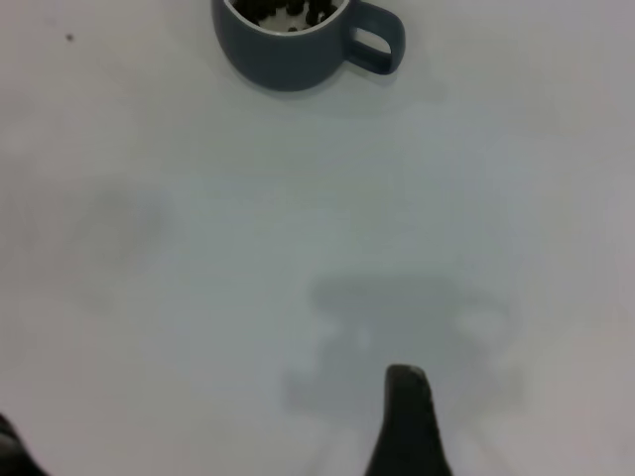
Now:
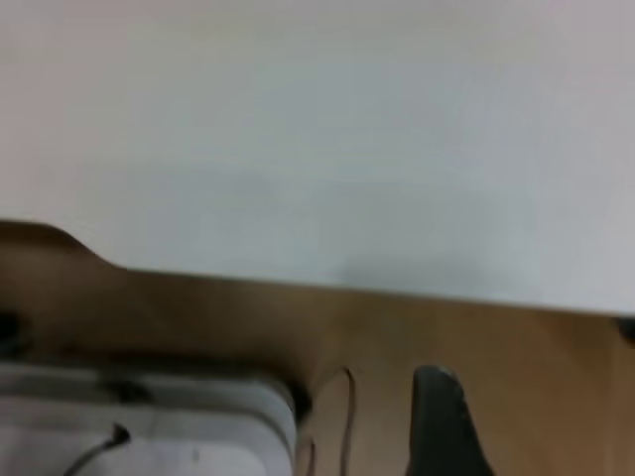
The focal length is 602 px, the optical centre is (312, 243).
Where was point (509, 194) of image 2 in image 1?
out of view
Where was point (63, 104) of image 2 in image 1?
[59, 294]
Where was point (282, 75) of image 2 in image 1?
[280, 333]
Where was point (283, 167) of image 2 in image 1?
[251, 423]
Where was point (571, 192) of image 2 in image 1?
out of view
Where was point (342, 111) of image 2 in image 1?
[327, 387]
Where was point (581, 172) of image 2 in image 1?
out of view
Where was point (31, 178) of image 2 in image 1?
[0, 357]
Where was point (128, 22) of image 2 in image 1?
[151, 237]
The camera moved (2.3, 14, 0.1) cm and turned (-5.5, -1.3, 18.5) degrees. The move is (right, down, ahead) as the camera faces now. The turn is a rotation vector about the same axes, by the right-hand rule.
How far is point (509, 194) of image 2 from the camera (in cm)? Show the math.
Match in image 1: out of view, so can't triangulate
Depth by eye ≈ 41.8 cm
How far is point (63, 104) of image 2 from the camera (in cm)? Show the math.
Match in image 1: (59, 294)
Lens distortion: small
Without the rotation = (59, 294) rotated by (5.5, 1.3, -18.5) degrees = (97, 311)
Disparity in y = 311 - 104 = 207 px
Pixels from centre = 311 - 243 = 68 px
Depth = (focal length · move down - pixels from centre · move ahead) / disparity = (602 · 14 - 68 · 0.1) / 207 = (8428 - 6.8) / 207 = 8421.2 / 207 = 40.7 cm
